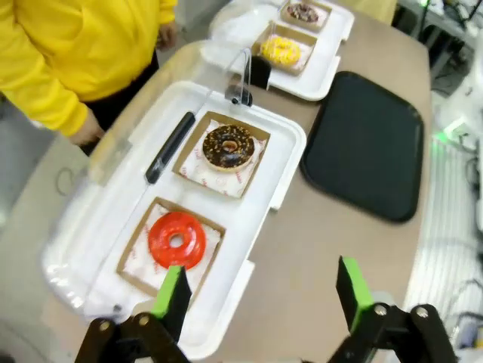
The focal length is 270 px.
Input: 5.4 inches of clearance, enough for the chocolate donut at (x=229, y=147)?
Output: yes
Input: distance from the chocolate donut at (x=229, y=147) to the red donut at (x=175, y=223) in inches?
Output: 6.5 inches
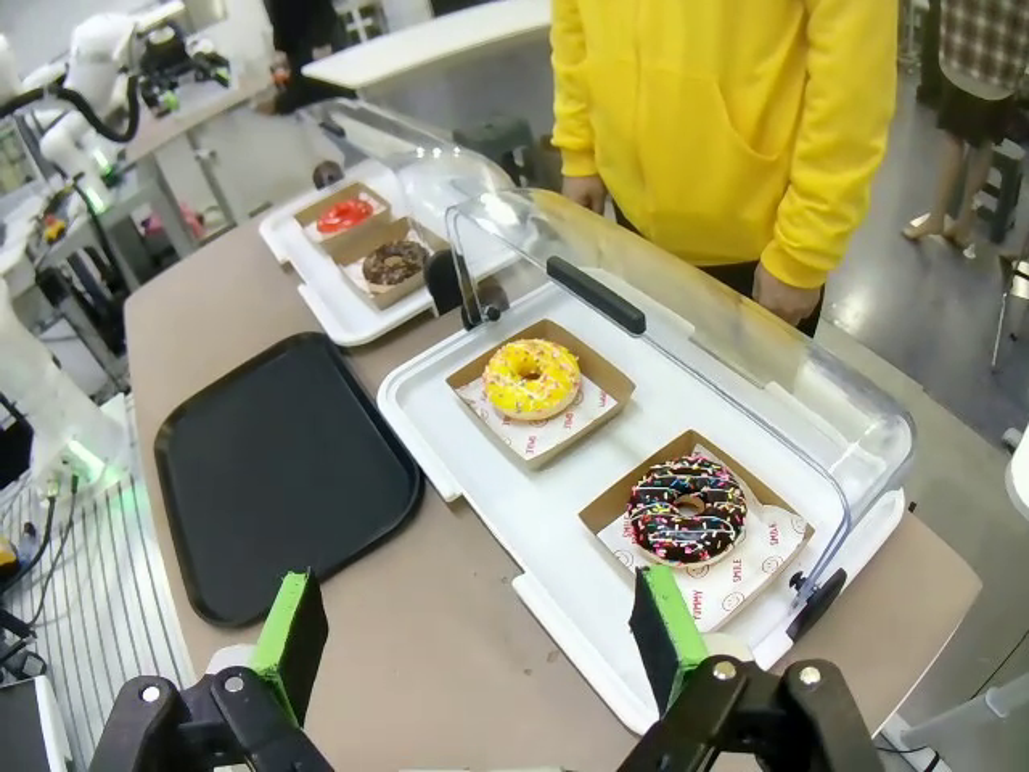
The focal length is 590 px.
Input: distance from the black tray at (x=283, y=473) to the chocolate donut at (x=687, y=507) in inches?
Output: 18.0 inches
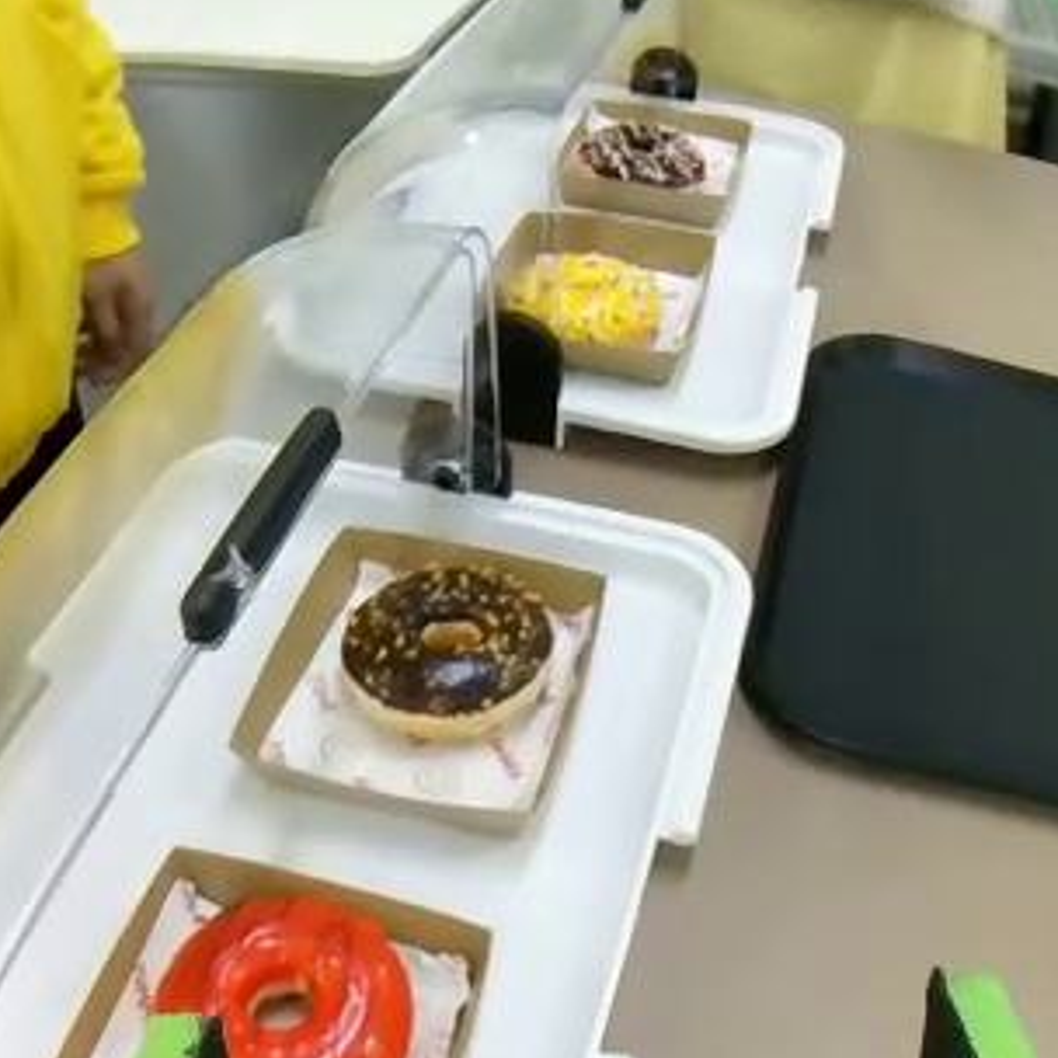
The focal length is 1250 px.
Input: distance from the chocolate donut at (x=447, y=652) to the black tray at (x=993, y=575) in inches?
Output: 11.8 inches
